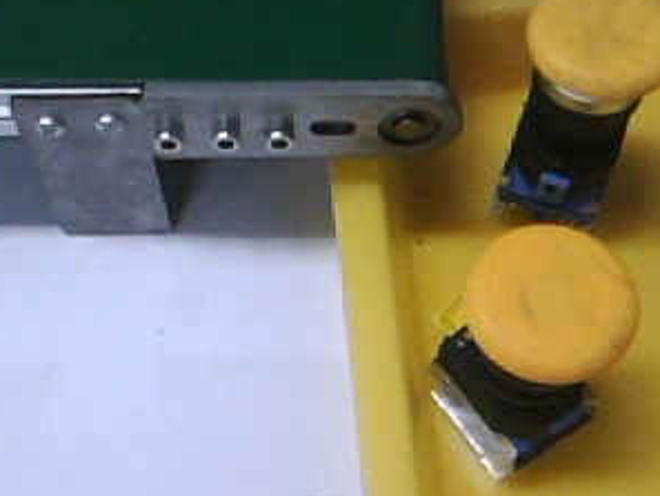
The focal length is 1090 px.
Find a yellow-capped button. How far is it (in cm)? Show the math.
Location: (547, 299)
Edges: (465, 304), (636, 304)
Size in pixels = 636 - 465 = 171 px
Physical size ~ 3.7 cm
Depth = focal length * physical size / size in pixels = 1090 * 3.7 / 171 = 23.6 cm
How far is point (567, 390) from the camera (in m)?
0.27
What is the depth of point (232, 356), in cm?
31.9
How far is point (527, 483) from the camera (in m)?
0.30
